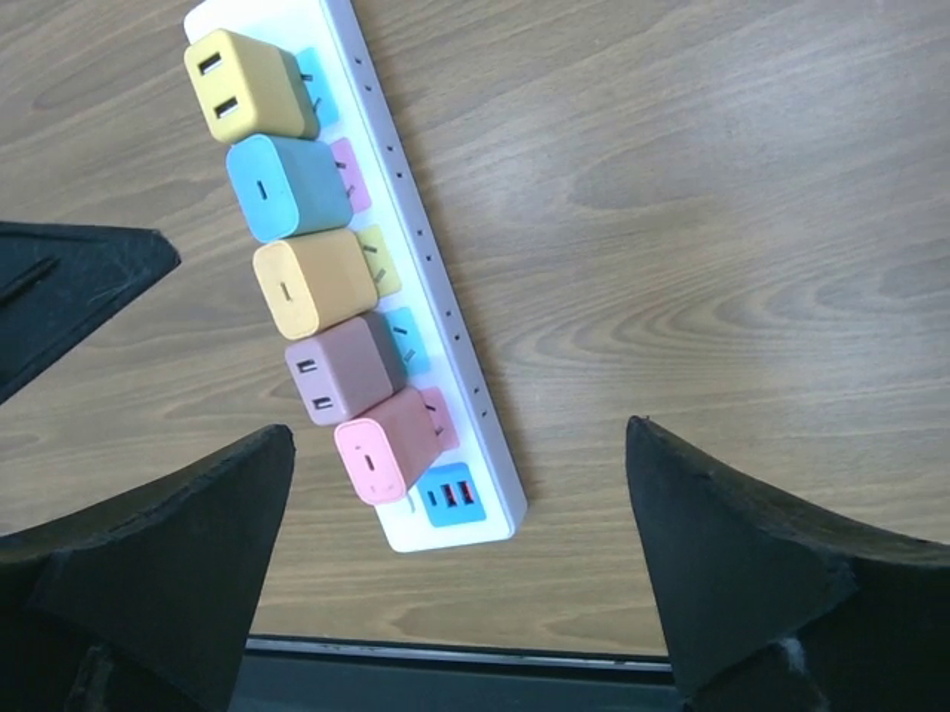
(1) Hey, how wide's the pale pink block-shaped USB plug at (388,445)?
Solution: Around 48 millimetres, I'd say.
(2) From this vantage point, how far off is the pale pink block-shaped USB plug at (388,445)?
Solution: The depth is 263 millimetres.
